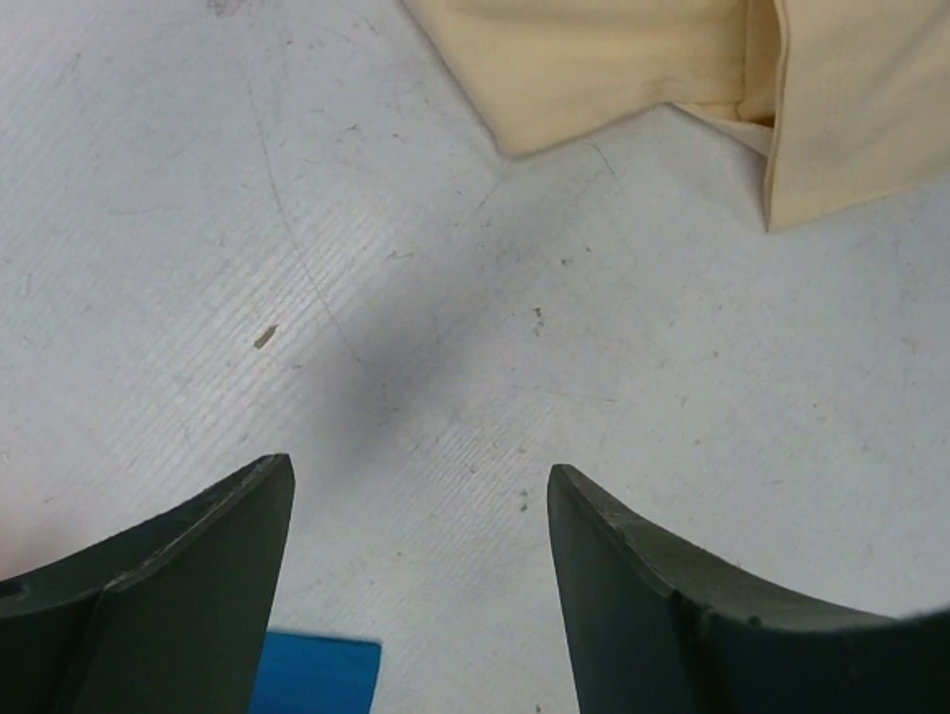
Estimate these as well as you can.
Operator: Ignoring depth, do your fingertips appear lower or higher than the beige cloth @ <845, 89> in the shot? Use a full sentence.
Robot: The fingertips are lower in the shot.
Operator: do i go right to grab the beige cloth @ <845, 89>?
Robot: Yes
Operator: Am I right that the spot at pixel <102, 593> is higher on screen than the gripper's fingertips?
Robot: No.
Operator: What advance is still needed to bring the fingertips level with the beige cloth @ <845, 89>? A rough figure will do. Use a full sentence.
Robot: To be level with the beige cloth @ <845, 89>, the gripper must still advance 7 in.
